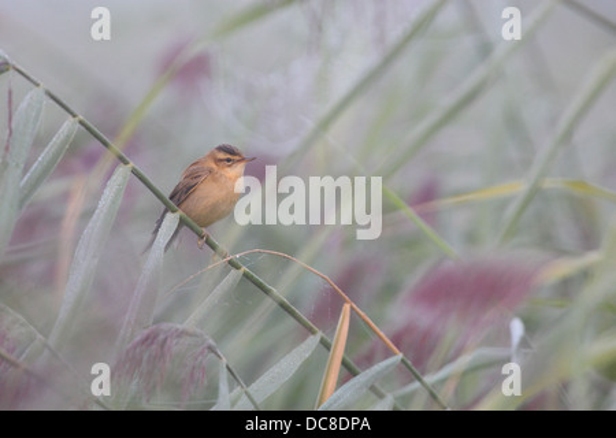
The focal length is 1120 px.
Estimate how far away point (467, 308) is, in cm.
95.5
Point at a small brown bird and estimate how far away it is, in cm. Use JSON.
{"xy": [207, 189], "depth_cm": 92.1}
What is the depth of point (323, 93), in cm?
116.4
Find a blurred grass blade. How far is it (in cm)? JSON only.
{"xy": [89, 255], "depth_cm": 79.1}
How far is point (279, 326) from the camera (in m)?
1.074
